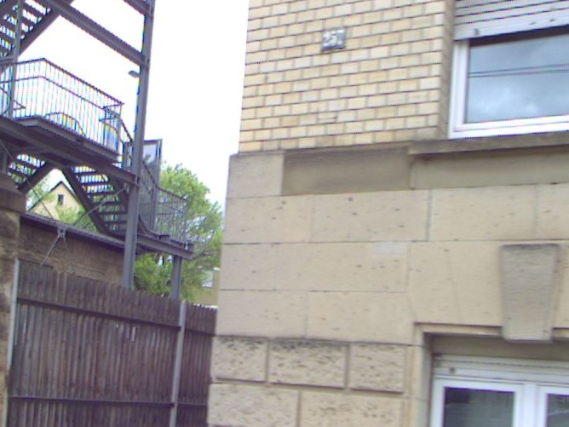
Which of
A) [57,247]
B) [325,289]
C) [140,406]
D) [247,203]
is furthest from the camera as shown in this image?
[57,247]

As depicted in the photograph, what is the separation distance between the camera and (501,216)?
5113 mm

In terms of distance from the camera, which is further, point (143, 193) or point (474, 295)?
point (143, 193)

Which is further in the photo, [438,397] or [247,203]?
[247,203]

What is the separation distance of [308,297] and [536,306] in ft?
4.56

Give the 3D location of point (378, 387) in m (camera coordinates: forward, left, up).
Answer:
(5.14, -0.57, -1.02)

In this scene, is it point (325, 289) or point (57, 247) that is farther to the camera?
point (57, 247)

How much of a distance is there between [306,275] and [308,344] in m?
0.44

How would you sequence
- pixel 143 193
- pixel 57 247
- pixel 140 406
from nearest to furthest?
pixel 140 406, pixel 57 247, pixel 143 193

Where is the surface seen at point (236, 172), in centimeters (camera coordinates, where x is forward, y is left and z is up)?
(589, 34, 26)

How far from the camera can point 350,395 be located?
17.2ft

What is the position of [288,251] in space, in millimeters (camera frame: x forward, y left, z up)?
(5614, -17, -248)

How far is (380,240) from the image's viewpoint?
537 centimetres

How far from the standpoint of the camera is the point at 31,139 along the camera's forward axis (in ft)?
55.5

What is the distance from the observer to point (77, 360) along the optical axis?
8.17 meters

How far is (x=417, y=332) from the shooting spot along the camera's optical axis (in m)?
5.17

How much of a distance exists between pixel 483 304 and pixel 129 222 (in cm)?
1570

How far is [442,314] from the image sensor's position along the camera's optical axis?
5.12 m

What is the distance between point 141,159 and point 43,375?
1301cm

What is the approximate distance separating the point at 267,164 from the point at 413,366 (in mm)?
1629

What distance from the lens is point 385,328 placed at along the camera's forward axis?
206 inches

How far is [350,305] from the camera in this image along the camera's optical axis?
5356 millimetres

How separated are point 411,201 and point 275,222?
912 millimetres
